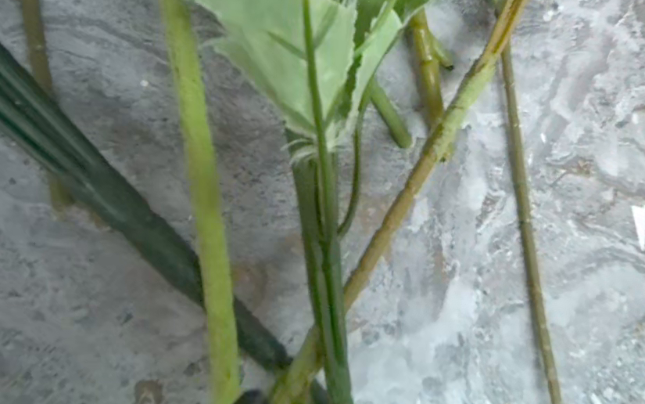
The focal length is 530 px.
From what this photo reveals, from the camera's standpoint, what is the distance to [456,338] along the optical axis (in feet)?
0.608

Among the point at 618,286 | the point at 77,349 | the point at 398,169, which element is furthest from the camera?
the point at 618,286

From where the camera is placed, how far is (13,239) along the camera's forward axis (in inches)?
6.23

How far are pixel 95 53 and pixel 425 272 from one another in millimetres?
119

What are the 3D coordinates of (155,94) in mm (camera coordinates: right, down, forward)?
(-46, -31, 169)

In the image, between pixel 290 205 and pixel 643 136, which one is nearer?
pixel 290 205

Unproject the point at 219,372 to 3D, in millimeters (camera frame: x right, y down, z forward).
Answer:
(-22, 37, 145)

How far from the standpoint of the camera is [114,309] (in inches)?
6.38

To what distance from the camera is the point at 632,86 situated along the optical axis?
223mm

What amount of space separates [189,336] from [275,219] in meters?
0.036

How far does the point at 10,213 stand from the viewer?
15.9cm

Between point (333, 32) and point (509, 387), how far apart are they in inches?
5.60

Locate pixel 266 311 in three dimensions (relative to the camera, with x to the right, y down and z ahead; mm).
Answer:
(-14, 29, 171)

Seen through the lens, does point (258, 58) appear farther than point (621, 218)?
No

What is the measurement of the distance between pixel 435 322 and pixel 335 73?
10.5 cm

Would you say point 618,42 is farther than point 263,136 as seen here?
Yes

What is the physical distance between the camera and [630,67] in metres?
0.224

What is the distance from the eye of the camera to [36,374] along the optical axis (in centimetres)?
15.7

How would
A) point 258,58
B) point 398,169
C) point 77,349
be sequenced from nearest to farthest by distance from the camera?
point 258,58
point 77,349
point 398,169

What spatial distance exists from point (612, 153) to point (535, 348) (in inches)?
3.49

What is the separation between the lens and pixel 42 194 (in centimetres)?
16.1

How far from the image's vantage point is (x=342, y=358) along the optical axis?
146 millimetres

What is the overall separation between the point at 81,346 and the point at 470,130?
0.133 metres
